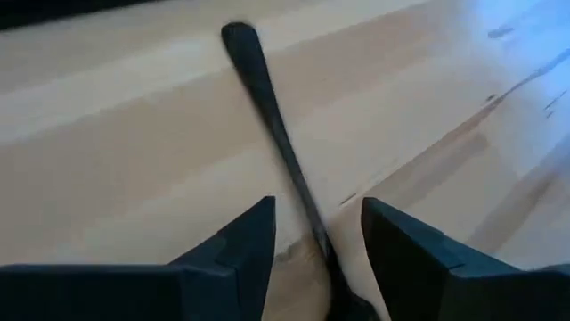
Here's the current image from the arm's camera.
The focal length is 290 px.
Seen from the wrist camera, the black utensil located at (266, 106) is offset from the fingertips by 20mm left.
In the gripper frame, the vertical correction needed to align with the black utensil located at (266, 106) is 34mm up.
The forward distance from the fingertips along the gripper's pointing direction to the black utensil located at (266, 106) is 43mm.
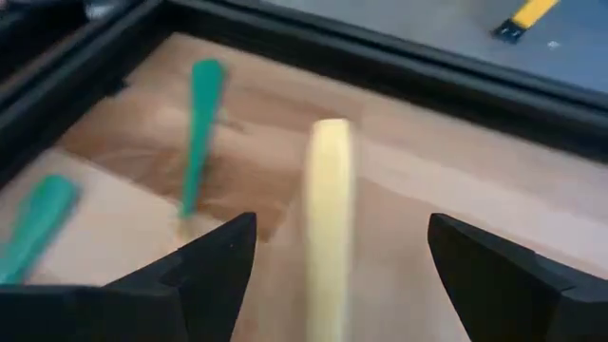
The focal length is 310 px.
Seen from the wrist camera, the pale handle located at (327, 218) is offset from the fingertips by 2mm left.
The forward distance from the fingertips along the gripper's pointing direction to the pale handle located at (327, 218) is 13mm.
